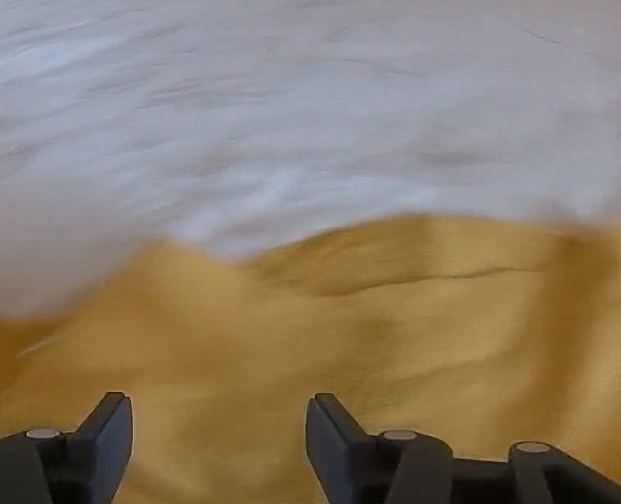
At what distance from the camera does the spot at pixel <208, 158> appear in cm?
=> 32.9
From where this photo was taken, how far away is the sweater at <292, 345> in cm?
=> 22.3
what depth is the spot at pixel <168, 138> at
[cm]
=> 35.1
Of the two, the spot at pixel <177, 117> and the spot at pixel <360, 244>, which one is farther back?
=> spot at pixel <177, 117>
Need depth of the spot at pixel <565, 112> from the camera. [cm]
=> 32.5
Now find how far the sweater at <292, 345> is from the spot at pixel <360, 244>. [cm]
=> 6.0
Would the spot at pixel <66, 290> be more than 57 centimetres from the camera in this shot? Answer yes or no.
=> No.
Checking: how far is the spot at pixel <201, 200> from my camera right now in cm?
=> 30.1
